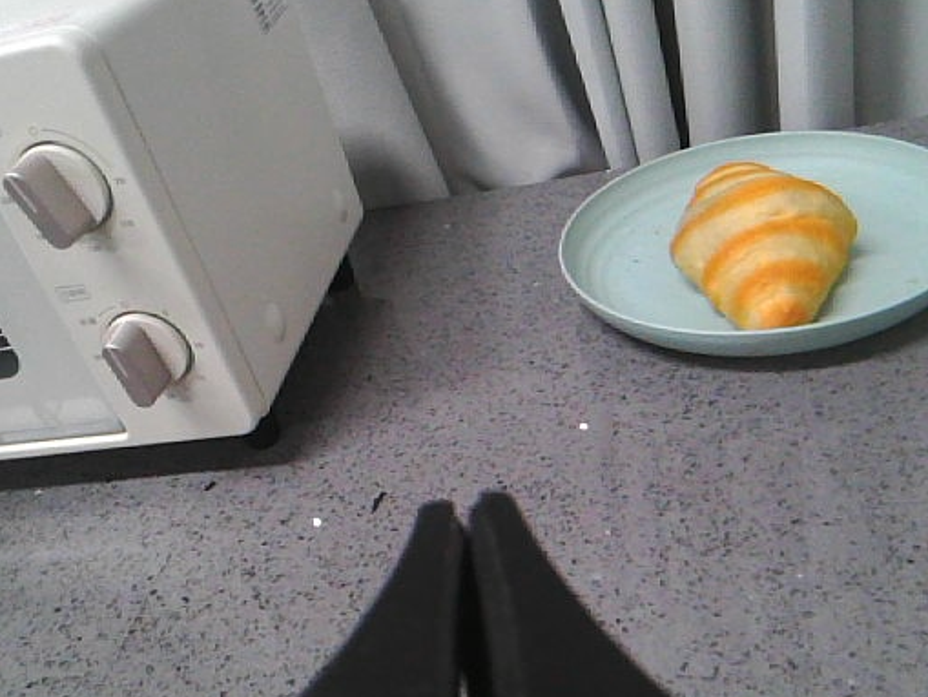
Operator: Is the plate near (923, 212) less than 20 cm away from the gripper tips or not? Return a boolean.
Robot: False
Operator: What's the remaining forward stroke to the bread near (764, 236)? Reply in plain English.
Robot: 29.3 cm more.
Operator: How far sideways must you move the gripper to be aligned with the bread near (764, 236)? Reply in plain English.
Robot: It's 13.7 cm right.
